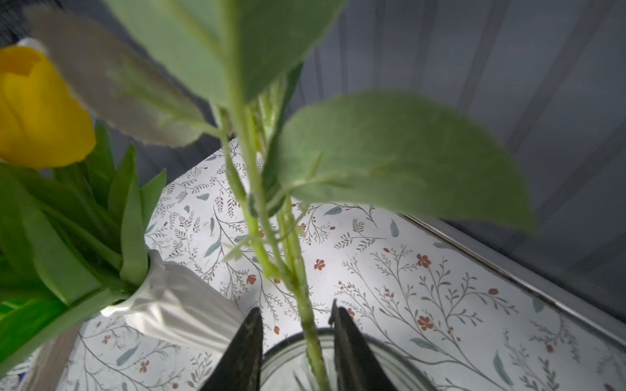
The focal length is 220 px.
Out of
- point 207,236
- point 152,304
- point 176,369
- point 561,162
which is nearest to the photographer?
point 152,304

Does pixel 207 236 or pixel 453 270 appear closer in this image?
pixel 453 270

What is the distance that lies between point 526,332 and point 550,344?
1.9 centimetres

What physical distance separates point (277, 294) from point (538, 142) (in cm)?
33.5

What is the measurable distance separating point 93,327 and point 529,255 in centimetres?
62.5

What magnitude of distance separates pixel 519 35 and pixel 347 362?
0.851ft

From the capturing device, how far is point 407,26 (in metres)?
0.24

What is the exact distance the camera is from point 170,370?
0.28 metres

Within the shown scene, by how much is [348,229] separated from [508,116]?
0.23 m

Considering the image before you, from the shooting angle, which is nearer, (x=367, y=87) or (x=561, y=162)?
(x=561, y=162)

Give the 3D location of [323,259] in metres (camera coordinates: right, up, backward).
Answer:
(0.015, -0.091, -0.345)

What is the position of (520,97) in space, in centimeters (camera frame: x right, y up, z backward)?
(18.7, 8.3, -21.2)

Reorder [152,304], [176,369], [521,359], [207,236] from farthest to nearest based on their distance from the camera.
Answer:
[207,236] > [176,369] > [521,359] > [152,304]

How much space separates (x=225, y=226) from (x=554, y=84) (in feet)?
1.45

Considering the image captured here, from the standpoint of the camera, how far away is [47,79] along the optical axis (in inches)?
3.11

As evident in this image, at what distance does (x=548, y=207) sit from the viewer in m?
0.25

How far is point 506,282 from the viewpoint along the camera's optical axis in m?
0.29

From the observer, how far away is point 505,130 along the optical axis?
23.7cm

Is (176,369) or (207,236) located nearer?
(176,369)

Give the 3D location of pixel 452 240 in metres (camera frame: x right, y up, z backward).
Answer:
(0.200, -0.060, -0.335)

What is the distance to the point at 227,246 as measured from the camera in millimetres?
381

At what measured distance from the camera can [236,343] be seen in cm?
7.2

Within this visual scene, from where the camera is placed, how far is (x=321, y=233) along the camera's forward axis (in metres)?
0.37
